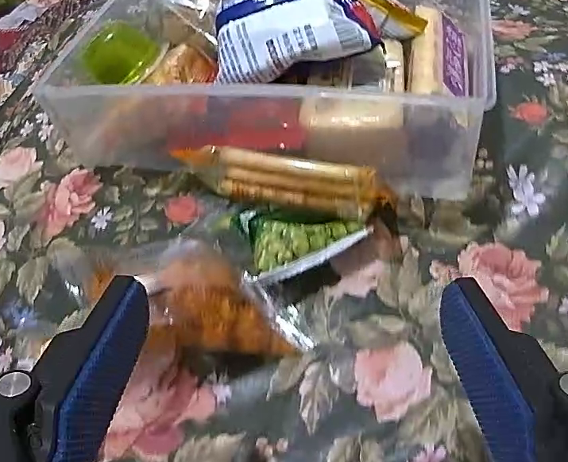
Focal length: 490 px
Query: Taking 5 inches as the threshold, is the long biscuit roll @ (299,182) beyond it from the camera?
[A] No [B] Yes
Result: [B]
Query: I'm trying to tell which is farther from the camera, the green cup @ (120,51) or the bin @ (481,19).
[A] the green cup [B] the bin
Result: [A]
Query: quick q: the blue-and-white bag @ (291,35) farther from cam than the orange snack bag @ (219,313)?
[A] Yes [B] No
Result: [A]
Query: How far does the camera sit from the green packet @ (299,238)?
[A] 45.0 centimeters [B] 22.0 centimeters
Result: [B]
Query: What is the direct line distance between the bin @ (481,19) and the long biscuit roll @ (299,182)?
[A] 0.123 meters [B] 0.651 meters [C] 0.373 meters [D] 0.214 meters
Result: [A]
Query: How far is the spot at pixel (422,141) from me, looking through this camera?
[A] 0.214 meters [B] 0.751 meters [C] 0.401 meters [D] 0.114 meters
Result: [A]
